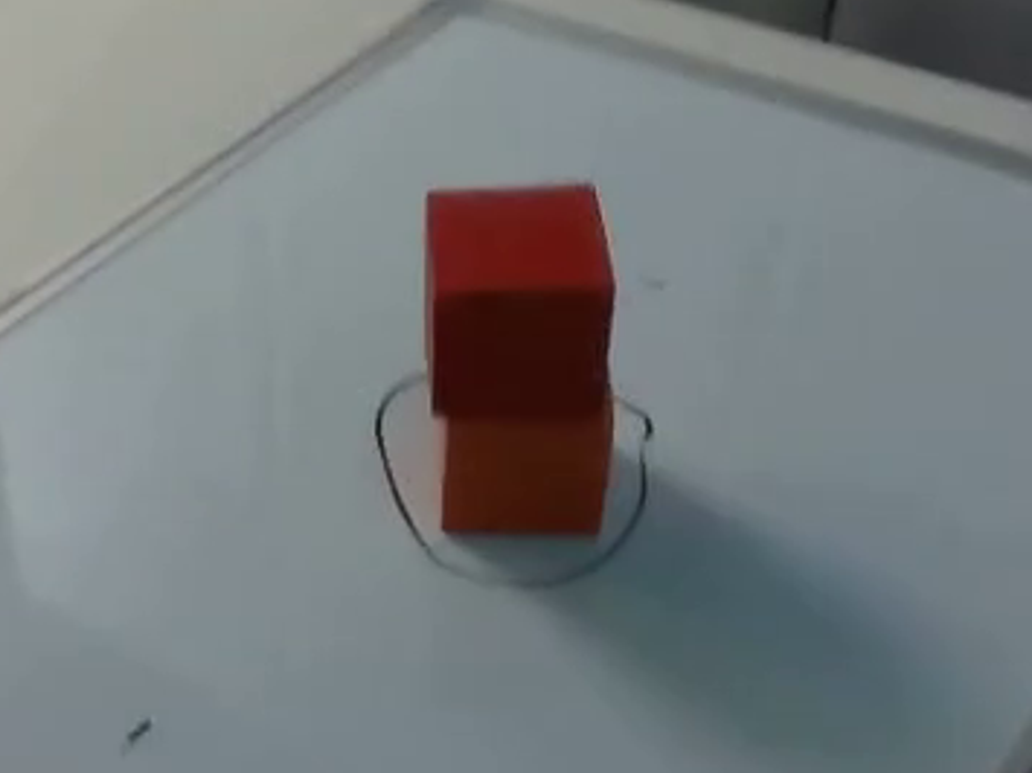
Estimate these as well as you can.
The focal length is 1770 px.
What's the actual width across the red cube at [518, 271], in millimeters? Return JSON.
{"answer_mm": 49}
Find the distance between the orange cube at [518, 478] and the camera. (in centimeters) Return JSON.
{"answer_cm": 52.7}
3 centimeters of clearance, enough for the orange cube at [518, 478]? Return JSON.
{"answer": false}
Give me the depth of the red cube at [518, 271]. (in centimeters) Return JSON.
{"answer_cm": 48.4}
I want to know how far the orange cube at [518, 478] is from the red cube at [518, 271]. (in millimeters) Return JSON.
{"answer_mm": 70}
